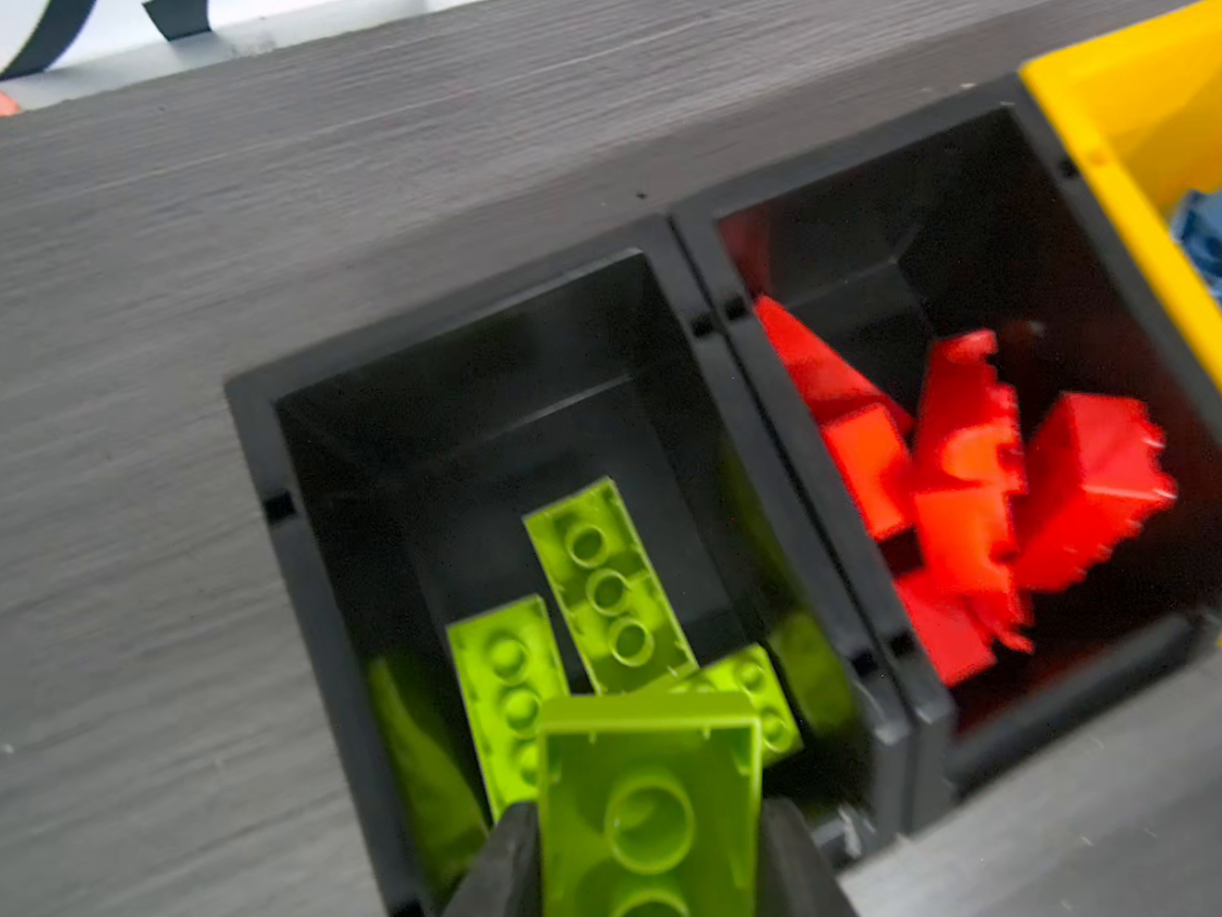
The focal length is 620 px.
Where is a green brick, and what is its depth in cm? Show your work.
Position in the image: (502, 646)
Edges: (469, 718), (566, 694)
Span in the image = sqrt((566 - 469)^2 + (718 - 694)^2) = 100 px
Real span ≈ 3.1 cm
Distance = focal length * real span / span in the image = 620 * 3.1 / 100 = 19.2 cm
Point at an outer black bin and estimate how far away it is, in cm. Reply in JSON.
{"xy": [933, 229], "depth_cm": 22.5}
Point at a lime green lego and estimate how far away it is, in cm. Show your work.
Position in the image: (650, 765)
Edges: (542, 878), (754, 878)
Span in the image = 754 - 542 = 212 px
Real span ≈ 2.8 cm
Distance = focal length * real span / span in the image = 620 * 2.8 / 212 = 8.2 cm
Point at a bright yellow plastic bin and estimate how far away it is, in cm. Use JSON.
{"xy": [1174, 98], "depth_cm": 21.3}
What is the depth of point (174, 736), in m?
0.205
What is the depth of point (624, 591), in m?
0.196
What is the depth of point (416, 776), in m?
0.149
